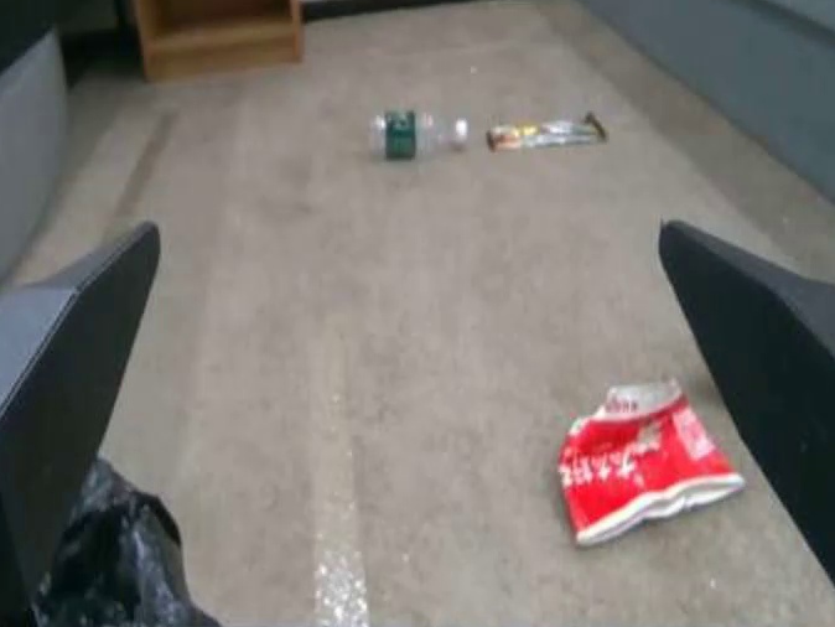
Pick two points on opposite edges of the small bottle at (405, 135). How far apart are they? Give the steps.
Actual size: about 17.2 cm
Opposite edges: (371, 135), (467, 135)
Apparent size = 467 - 371 = 96 px
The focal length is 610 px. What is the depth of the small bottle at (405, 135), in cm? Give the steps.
Distance = focal length * actual size / apparent size = 610 * 17.2 / 96 = 109.3 cm
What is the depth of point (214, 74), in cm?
152.1
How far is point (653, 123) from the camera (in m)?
1.107
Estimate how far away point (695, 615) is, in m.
0.460
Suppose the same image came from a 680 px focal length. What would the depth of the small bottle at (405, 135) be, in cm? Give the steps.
Distance = focal length * actual size / apparent size = 680 * 17.2 / 96 = 121.8 cm
